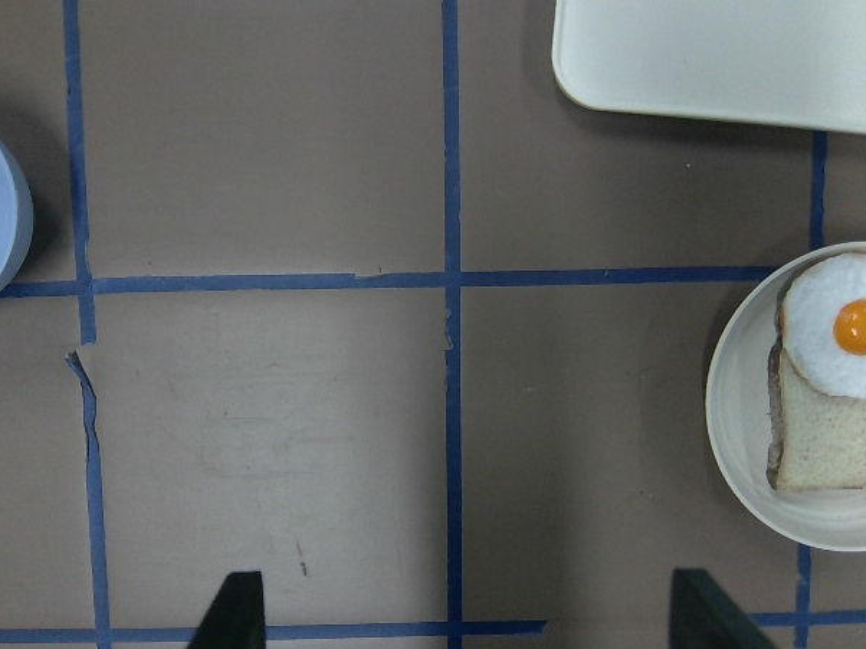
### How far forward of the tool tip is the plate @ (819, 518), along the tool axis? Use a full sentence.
Moving straight along its axis, the tool tip reaches the level of the plate @ (819, 518) after 277 mm.

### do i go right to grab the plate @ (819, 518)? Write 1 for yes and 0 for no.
1

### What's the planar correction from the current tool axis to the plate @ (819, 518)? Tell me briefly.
Go 263 mm to the right and 87 mm down.

